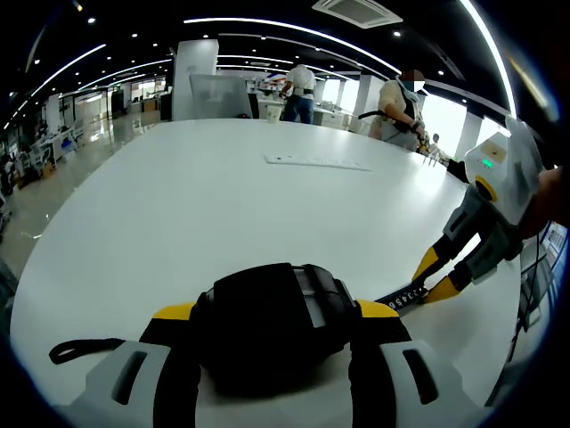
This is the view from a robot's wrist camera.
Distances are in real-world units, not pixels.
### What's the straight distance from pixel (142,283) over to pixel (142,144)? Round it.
0.53 m.

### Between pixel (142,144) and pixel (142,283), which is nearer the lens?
Pixel (142,283).

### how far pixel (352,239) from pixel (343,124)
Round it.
4.42 m.

